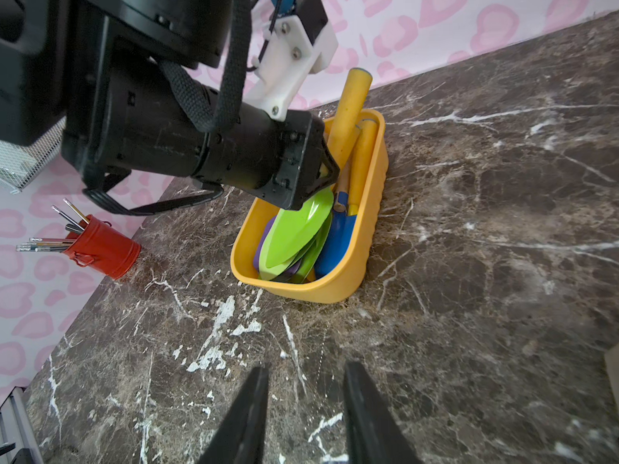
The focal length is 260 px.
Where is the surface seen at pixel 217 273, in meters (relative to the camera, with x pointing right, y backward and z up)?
(-0.149, -0.416, -0.063)

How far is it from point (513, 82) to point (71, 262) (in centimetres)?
92.1

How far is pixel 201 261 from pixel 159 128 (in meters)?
0.359

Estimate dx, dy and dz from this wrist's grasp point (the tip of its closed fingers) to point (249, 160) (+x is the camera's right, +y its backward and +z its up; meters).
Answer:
(-0.040, -0.085, 0.097)

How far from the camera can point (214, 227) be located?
1.636 feet

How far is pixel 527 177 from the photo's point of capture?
264mm

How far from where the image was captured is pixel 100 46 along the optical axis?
111mm

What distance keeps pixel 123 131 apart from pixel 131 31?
41 millimetres

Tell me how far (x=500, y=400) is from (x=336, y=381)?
0.125m

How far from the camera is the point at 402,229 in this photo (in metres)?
0.299

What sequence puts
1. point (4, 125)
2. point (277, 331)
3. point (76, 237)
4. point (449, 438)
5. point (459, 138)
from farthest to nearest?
point (76, 237), point (459, 138), point (277, 331), point (449, 438), point (4, 125)

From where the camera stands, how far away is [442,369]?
0.213 m

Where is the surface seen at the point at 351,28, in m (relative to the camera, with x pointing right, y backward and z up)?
(0.073, -0.462, 0.335)

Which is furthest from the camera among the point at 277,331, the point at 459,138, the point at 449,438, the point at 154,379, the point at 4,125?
the point at 154,379

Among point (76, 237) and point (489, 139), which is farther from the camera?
point (76, 237)

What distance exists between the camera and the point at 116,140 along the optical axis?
123 millimetres

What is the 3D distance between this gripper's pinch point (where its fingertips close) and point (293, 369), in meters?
0.196

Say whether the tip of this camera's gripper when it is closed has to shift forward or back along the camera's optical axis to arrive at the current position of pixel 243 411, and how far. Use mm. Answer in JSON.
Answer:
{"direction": "back", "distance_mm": 25}

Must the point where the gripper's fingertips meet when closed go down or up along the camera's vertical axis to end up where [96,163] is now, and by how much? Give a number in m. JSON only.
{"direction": "up", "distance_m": 0.083}

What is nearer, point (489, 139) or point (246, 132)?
point (246, 132)

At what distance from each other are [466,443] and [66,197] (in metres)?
0.841

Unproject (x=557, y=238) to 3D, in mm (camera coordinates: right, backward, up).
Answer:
(207, -225, -5)

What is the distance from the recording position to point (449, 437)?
0.190 meters

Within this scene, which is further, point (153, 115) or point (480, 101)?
point (480, 101)

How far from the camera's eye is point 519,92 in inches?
12.80

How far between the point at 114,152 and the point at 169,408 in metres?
0.321

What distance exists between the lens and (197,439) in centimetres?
27.9
